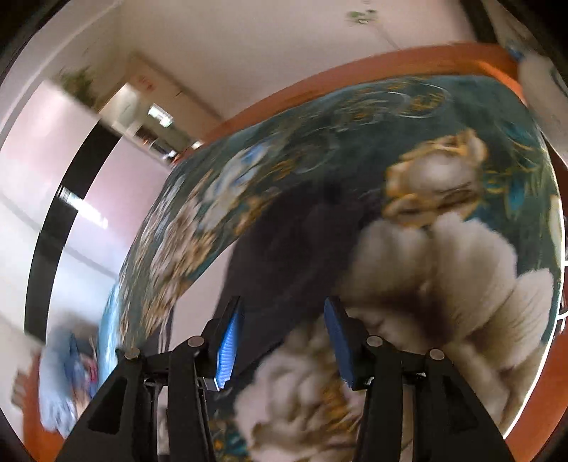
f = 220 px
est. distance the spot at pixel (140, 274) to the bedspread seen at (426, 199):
86.6 centimeters
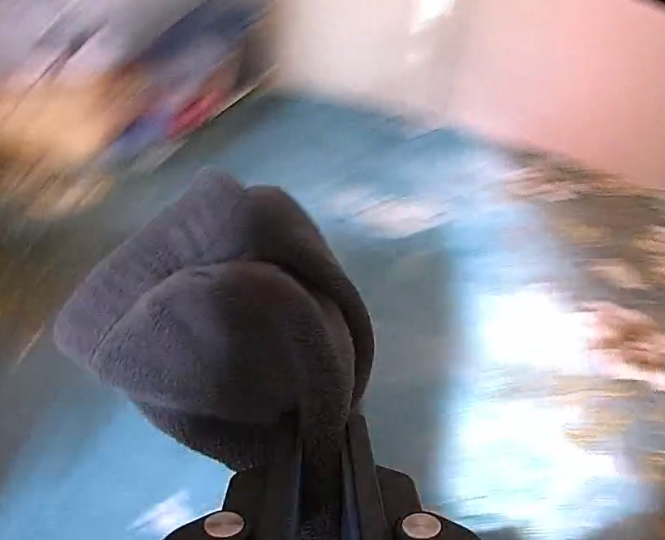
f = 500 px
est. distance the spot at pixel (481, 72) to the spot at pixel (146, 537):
158.1 centimeters
